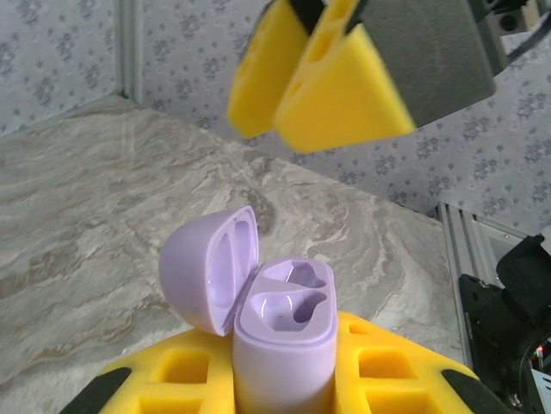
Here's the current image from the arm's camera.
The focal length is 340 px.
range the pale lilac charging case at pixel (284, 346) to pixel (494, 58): 11.3cm
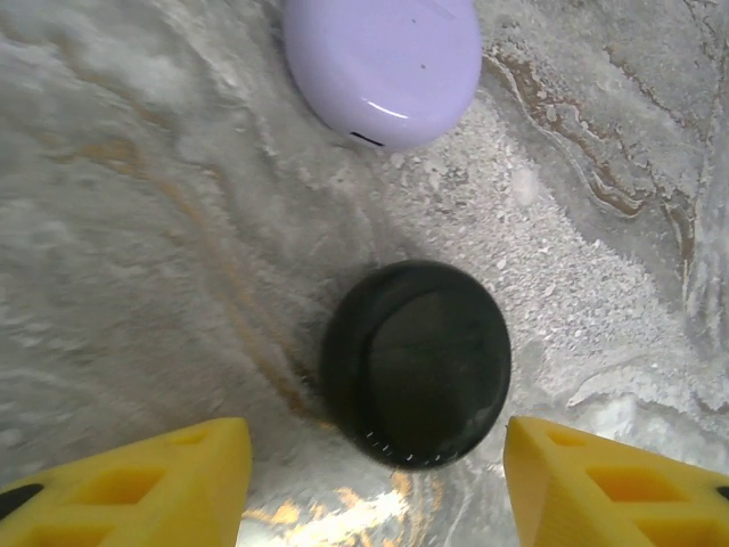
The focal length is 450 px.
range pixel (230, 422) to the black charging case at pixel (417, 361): 4.0cm
